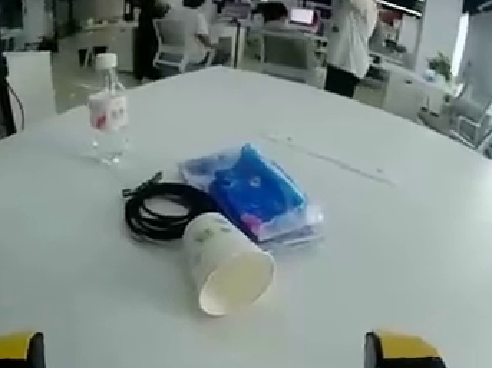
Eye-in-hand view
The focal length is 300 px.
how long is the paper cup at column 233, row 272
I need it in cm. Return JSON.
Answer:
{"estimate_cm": 9.4}
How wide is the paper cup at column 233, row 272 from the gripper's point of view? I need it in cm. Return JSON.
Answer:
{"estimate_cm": 6.4}
